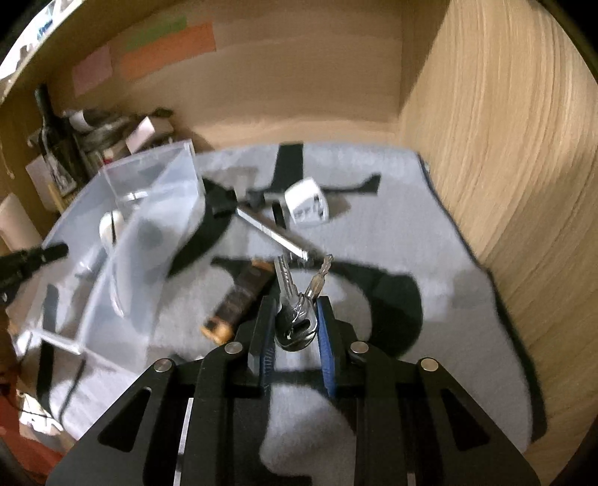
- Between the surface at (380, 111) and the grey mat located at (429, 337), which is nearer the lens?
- The grey mat located at (429, 337).
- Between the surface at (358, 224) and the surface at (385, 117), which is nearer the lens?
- The surface at (358, 224).
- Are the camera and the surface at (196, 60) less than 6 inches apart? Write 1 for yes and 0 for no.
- 0
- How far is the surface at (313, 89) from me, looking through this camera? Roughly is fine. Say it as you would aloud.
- Thirteen inches.
